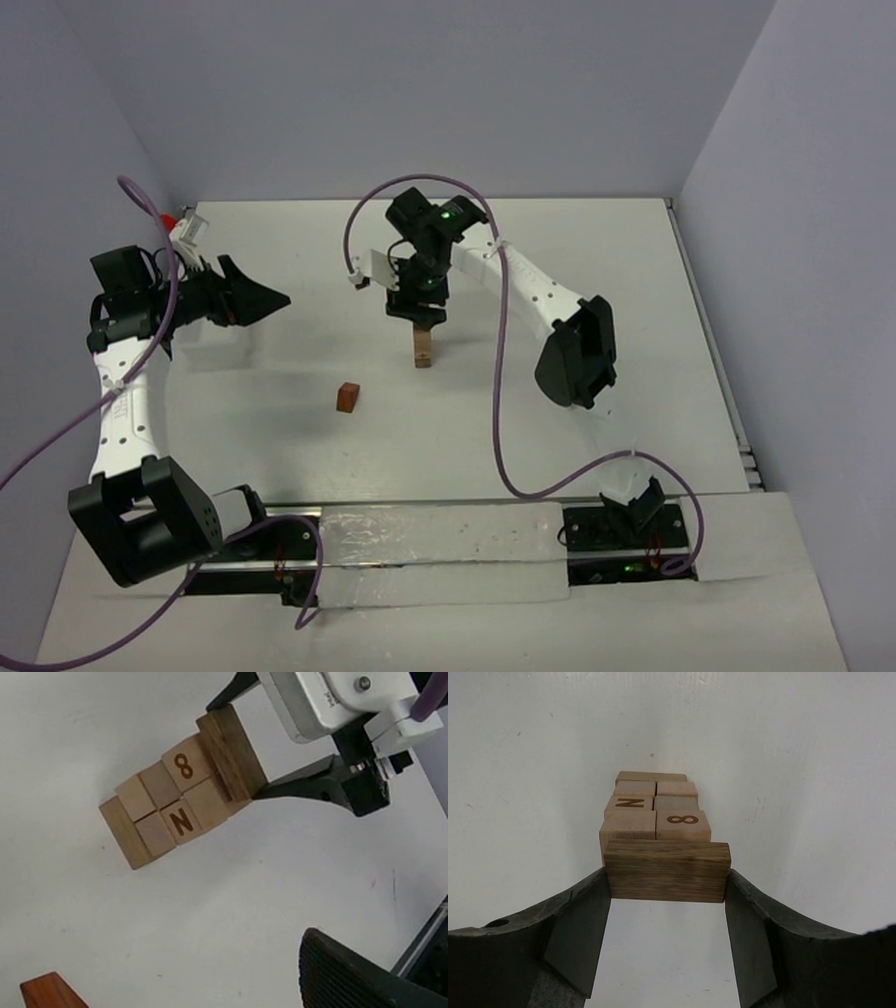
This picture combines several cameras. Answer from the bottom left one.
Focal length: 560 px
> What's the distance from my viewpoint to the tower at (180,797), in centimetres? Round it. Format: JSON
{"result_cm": 40}
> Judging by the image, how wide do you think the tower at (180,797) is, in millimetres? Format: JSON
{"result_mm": 61}
